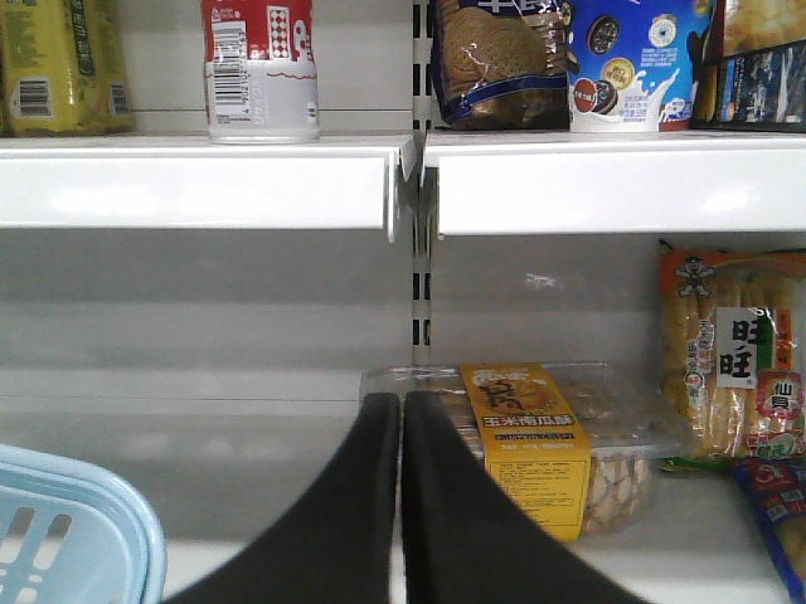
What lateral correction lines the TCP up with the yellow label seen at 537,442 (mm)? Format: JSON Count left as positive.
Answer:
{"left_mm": -93}
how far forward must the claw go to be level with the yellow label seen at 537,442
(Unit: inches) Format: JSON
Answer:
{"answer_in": 9.8}
